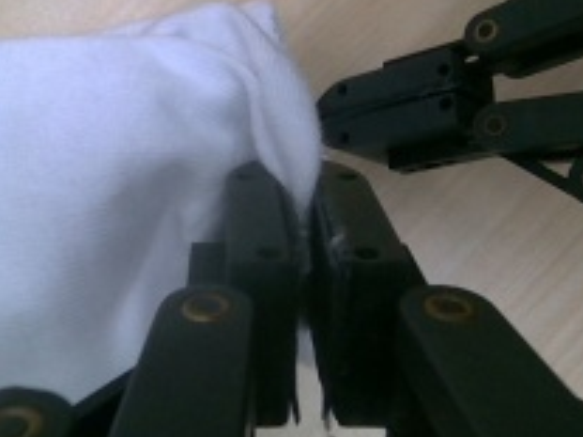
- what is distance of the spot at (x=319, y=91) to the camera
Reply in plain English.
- The depth of the spot at (x=319, y=91) is 16.9 centimeters.
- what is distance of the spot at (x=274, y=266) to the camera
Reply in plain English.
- The depth of the spot at (x=274, y=266) is 8.1 centimeters.
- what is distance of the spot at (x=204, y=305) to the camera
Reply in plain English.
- The depth of the spot at (x=204, y=305) is 7.3 centimeters.
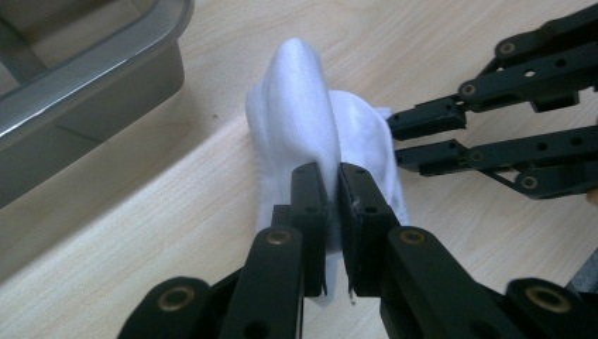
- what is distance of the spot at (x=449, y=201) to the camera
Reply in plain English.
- The depth of the spot at (x=449, y=201) is 20.3 centimeters.
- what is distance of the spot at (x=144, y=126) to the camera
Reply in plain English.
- The depth of the spot at (x=144, y=126) is 16.4 centimeters.
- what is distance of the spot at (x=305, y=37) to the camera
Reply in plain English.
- The depth of the spot at (x=305, y=37) is 19.1 centimeters.
